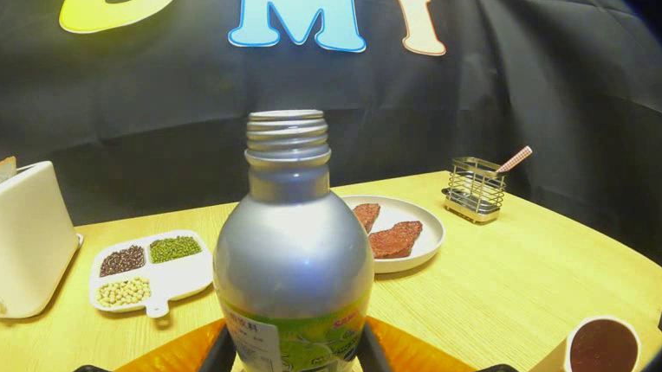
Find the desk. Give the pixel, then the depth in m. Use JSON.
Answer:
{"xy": [514, 278], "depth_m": 0.275}

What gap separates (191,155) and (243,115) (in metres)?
0.134

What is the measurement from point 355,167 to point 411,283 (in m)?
0.454

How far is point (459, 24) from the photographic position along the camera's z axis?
739mm

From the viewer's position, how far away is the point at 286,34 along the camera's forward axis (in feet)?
1.710

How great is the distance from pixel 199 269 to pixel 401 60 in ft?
2.371

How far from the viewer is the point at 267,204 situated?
0.289ft

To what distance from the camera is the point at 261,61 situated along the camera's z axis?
51.2cm

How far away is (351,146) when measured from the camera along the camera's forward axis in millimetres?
677

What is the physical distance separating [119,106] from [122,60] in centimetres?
10.6

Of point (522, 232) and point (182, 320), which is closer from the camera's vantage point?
point (182, 320)

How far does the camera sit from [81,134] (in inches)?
14.12

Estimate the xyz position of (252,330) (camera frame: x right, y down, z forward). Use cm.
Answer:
(-2.7, 5.9, 8.5)

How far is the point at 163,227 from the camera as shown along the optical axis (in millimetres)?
391

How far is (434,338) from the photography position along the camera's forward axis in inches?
7.86

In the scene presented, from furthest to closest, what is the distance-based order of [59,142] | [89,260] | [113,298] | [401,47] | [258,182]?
[401,47] → [59,142] → [89,260] → [113,298] → [258,182]

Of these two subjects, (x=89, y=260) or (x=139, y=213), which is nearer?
(x=89, y=260)

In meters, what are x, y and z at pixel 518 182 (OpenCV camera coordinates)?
(0.626, -0.028, 0.797)
